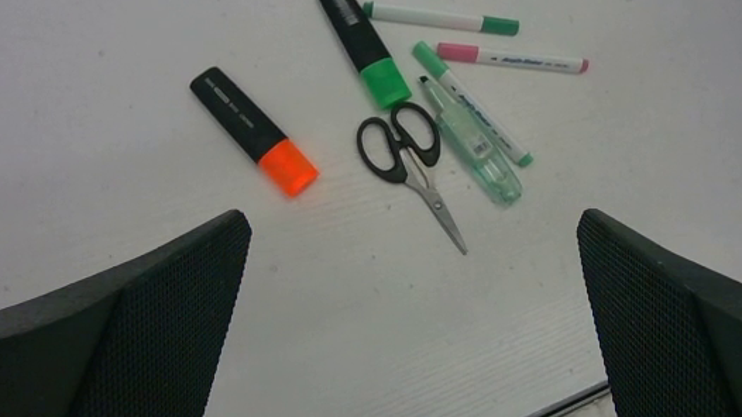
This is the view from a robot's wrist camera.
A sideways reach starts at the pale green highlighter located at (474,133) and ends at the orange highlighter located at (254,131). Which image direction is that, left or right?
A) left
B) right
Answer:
A
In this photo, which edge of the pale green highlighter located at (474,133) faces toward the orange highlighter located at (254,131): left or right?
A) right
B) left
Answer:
B
